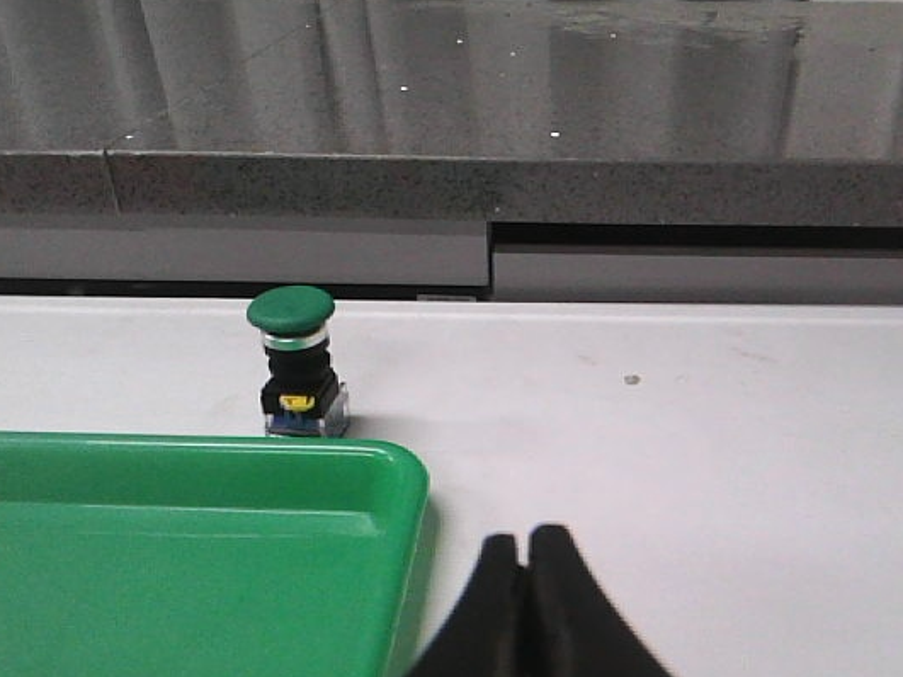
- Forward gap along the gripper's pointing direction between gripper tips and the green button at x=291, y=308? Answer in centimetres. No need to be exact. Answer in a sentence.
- The forward offset of the green button at x=291, y=308 from the gripper's fingertips along the approach axis is 26cm.
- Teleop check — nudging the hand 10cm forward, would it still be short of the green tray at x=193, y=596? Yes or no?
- yes
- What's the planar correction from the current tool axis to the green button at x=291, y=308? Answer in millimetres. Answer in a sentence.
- To center the green button at x=291, y=308 on the tool axis, the gripper moves 106mm to the left and 37mm down.
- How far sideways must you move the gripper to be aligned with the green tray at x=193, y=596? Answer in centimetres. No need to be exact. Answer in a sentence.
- Measured sideways from the fingers, the position of the green tray at x=193, y=596 is 13cm to the left.
